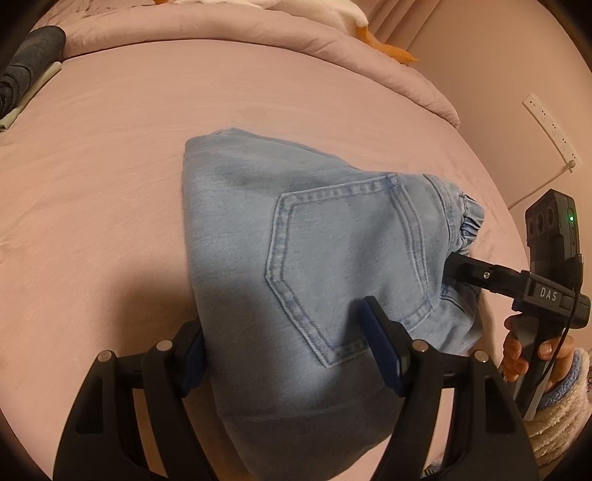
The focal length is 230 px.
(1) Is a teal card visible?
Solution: No
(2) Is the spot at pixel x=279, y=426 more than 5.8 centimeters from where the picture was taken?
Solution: Yes
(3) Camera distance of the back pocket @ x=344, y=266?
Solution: 11.6 centimeters
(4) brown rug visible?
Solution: No
